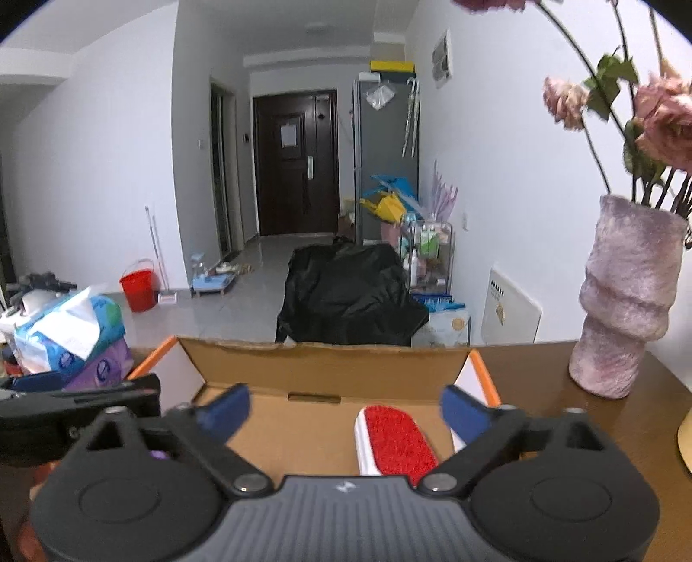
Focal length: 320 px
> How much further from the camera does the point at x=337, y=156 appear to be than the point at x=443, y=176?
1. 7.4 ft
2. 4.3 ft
1. 7.4 ft
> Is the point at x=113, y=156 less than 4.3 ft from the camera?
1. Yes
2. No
2. No
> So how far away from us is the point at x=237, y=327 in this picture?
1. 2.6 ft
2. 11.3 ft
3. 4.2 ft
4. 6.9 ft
4. 6.9 ft
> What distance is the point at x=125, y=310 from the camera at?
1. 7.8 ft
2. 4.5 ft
1. 7.8 ft
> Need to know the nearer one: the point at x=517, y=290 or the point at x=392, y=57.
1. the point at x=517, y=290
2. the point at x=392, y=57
1. the point at x=517, y=290
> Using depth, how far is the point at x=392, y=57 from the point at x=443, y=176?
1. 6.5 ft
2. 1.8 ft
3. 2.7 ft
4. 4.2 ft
1. 6.5 ft
